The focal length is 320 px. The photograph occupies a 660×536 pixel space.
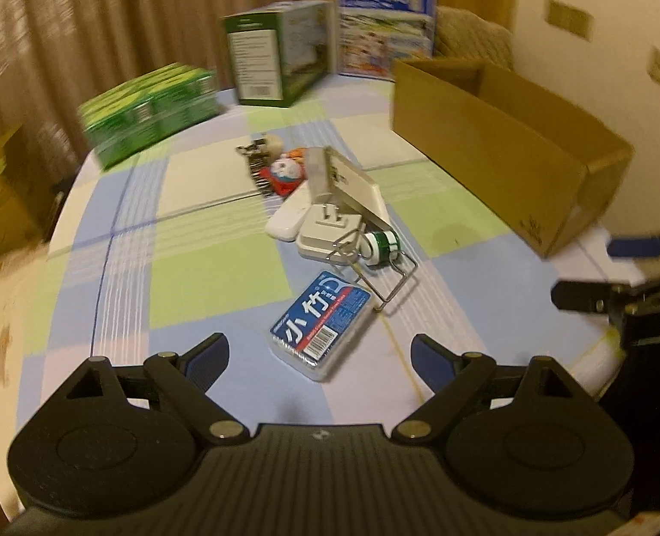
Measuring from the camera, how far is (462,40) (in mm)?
678

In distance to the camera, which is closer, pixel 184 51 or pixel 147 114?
pixel 147 114

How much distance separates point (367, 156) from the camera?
45.6 cm

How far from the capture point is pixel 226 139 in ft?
1.649

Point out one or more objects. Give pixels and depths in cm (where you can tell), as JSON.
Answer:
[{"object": "bent wire stand", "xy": [372, 270]}, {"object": "tilted white flat case", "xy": [351, 184]}, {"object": "green-and-white small bottle", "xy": [381, 244], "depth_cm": 30.2}, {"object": "white plug adapter", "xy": [325, 231], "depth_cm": 31.6}, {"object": "blue label", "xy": [321, 326], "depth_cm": 24.3}]

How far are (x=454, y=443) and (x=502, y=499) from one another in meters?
0.018

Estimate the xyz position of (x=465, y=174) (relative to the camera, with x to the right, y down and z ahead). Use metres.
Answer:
(0.182, -0.125, 0.391)

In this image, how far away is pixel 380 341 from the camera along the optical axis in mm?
267

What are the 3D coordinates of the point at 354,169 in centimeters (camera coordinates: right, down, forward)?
(3.0, -11.9, 37.3)

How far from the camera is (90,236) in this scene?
361 mm

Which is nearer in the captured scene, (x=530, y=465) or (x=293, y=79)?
(x=530, y=465)

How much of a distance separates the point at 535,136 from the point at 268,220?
31.5 cm

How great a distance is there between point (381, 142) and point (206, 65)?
3.998 ft

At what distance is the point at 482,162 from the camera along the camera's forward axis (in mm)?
351

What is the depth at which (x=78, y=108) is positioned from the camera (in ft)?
3.485

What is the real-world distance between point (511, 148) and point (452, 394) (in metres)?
0.325

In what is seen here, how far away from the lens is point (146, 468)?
0.143ft

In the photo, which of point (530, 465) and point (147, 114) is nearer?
point (530, 465)
